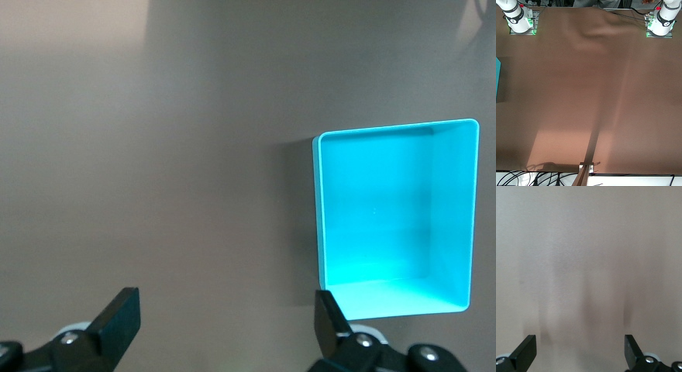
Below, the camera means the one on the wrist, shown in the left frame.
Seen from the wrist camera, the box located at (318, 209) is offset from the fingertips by 0.138 metres right.
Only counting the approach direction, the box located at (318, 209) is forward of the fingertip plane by 0.375 metres.
